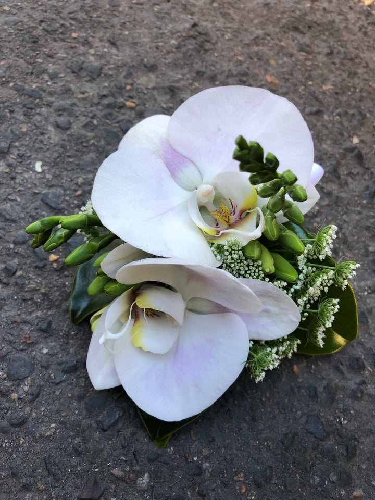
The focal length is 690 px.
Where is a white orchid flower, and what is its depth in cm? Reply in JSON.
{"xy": [199, 173], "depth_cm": 28.7}
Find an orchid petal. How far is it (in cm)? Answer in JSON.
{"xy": [192, 282], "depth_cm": 26.8}
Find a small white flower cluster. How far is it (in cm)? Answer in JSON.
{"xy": [269, 355], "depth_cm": 29.1}
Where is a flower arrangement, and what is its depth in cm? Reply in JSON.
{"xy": [203, 255], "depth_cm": 26.8}
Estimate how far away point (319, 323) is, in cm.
29.3
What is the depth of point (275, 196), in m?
0.26
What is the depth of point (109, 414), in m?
0.30
